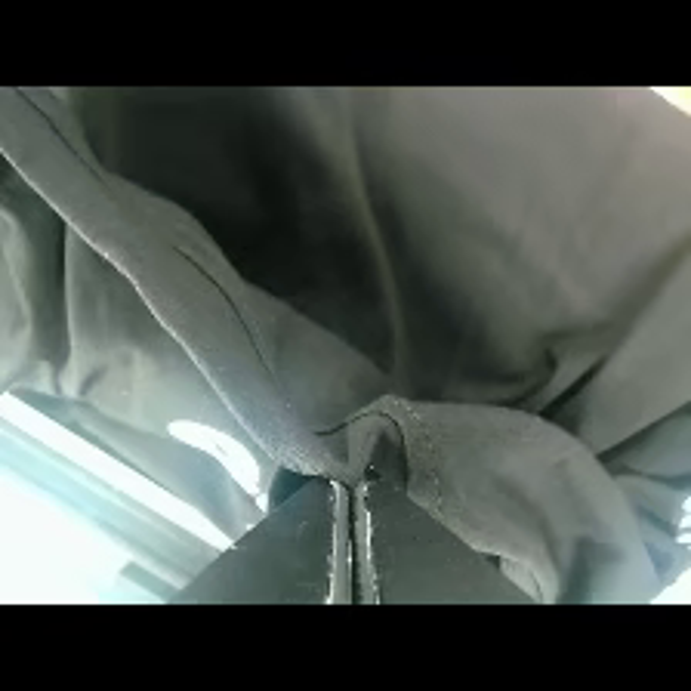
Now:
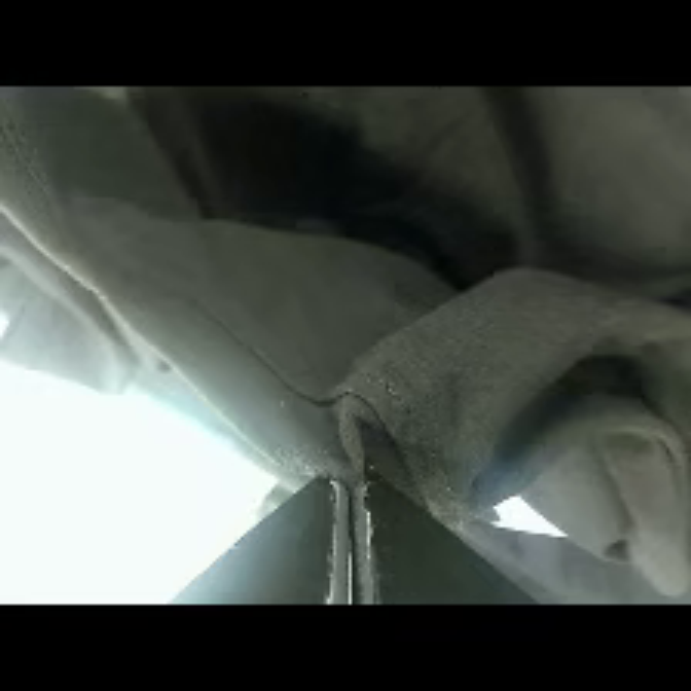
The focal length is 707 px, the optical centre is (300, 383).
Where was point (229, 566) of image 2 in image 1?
on the gripper
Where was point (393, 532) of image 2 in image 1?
on the gripper
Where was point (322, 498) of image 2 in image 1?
on the gripper
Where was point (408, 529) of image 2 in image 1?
on the gripper
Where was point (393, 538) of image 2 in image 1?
on the gripper
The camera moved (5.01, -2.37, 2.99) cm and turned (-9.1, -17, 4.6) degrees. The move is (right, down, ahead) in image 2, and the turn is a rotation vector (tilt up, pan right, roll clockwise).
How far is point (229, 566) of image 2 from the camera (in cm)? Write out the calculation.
In image 1: it moves with the camera, so can't triangulate
Estimated depth ≈ 11.5 cm
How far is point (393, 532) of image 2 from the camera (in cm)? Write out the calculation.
In image 1: it moves with the camera, so can't triangulate
Estimated depth ≈ 12.9 cm
